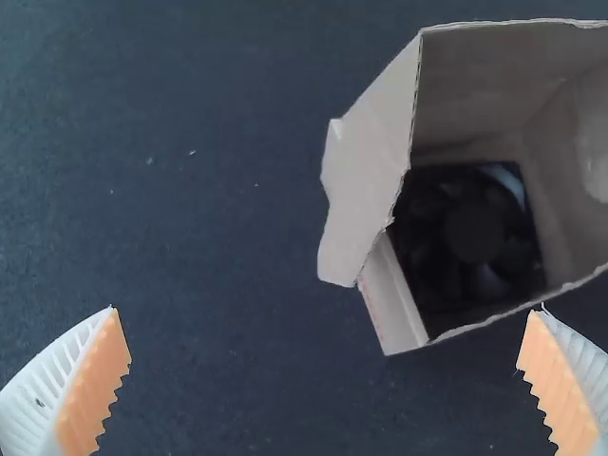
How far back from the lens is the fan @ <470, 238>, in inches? Looks like 12.5 in.
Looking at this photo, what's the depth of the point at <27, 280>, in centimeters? It's about 32.0 cm away.
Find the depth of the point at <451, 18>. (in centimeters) It's 41.9 cm away.
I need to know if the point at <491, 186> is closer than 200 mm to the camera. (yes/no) no
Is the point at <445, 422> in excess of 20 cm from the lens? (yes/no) yes
